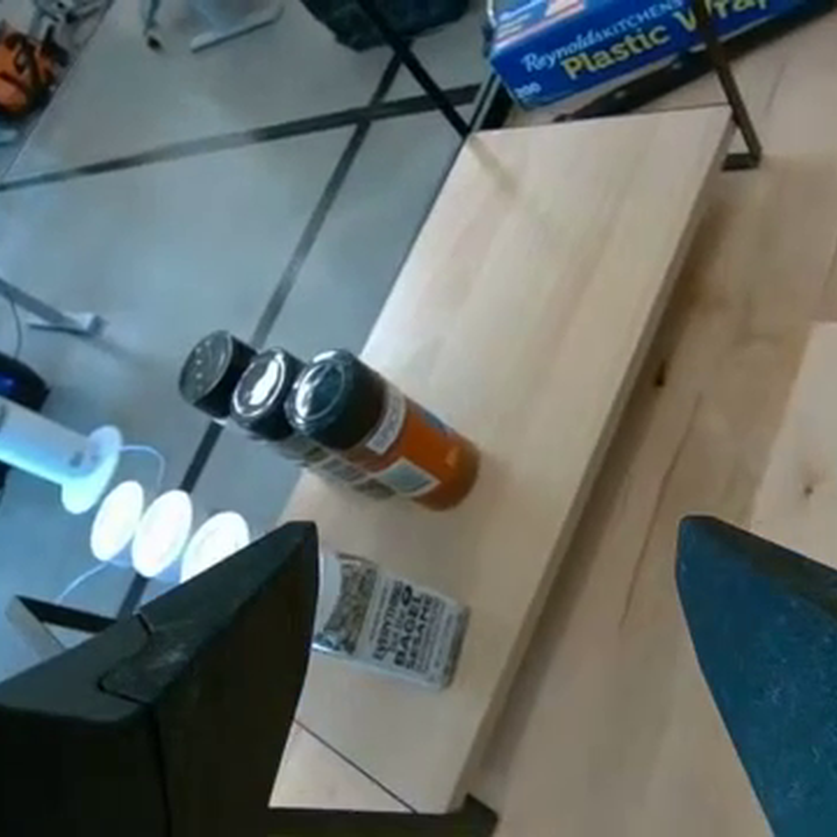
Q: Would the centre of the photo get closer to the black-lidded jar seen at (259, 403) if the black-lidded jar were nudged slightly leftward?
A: no
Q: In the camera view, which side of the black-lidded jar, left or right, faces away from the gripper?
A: left
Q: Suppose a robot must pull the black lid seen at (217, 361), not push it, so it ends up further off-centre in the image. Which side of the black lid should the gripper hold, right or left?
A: left
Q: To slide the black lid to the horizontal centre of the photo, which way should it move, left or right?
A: right
